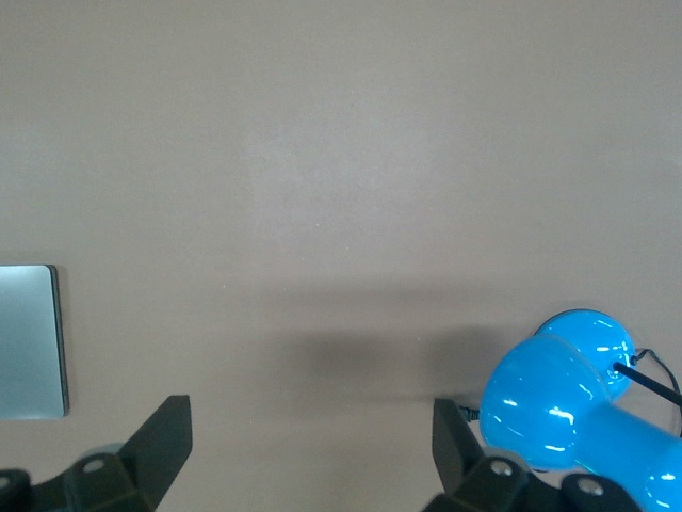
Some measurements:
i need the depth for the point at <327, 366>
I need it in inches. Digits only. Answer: 21.9
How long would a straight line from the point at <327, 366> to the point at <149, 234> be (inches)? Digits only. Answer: 11.6
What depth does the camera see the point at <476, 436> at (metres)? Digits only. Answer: 0.561
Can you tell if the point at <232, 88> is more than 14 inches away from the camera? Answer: yep
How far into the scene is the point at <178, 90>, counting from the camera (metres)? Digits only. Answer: 0.524
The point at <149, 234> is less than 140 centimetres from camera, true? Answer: yep
